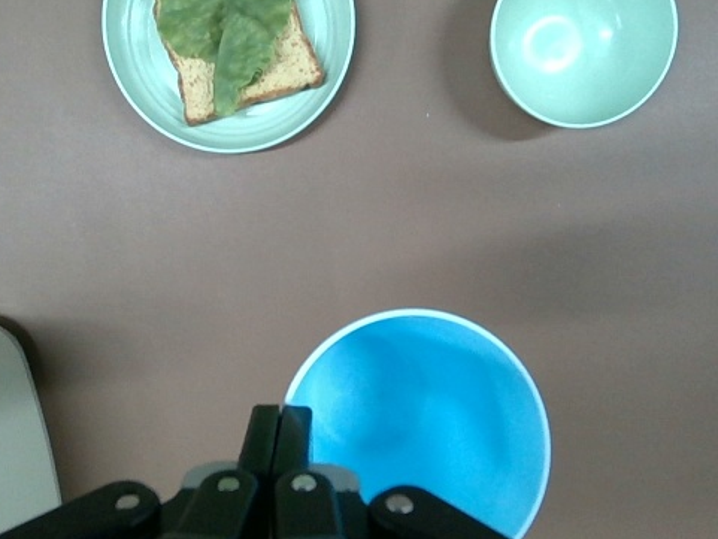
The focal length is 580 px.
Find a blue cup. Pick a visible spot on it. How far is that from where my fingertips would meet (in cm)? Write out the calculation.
Where the fingertips would meet: pixel (280, 459), depth ≈ 16.4 cm
Blue cup: pixel (417, 394), depth ≈ 21.7 cm
Forward = object depth - fingertip depth = 21.7 - 16.4 = 5.3 cm
Right of the fingertips ≈ 4.8 cm
Down from the fingertips ≈ -0.5 cm
Total distance = √(forward² + right² + down²) = √(5.3² + 4.8² + (-0.5)²) = 7.2 cm
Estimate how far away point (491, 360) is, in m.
0.176
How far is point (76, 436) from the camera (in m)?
0.525
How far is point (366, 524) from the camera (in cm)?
11.1
